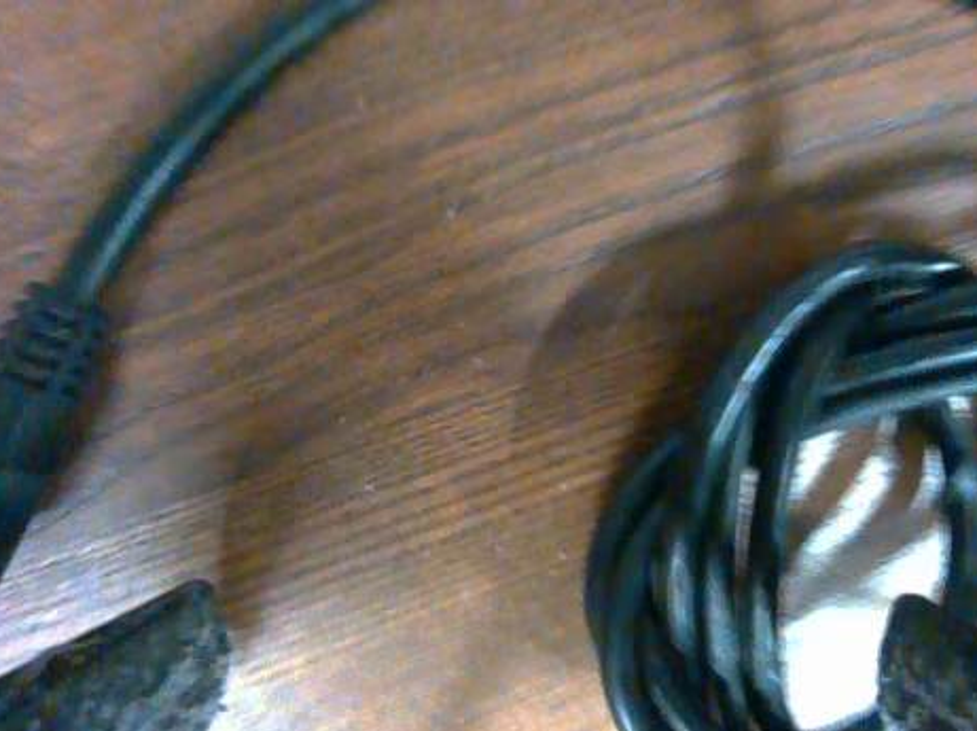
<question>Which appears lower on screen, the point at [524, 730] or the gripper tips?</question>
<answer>the point at [524, 730]</answer>
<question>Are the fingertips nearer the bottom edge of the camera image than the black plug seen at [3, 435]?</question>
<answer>yes</answer>
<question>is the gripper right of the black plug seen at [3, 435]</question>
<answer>yes</answer>
